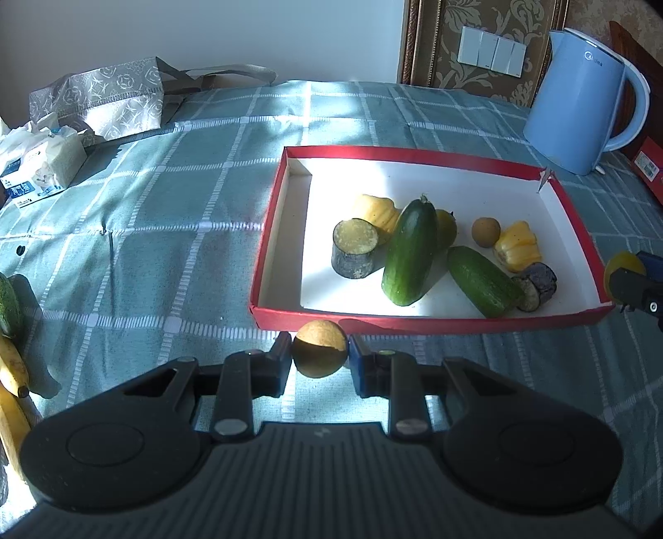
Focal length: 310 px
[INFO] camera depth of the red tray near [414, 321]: 7.3 inches.
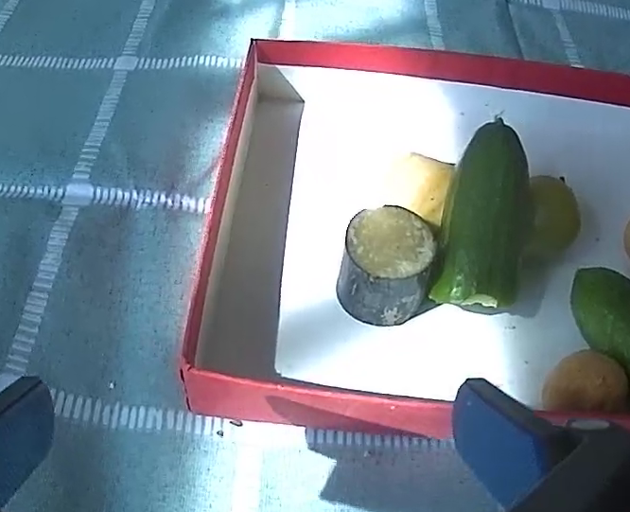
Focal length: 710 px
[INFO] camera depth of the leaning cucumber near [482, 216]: 10.2 inches.
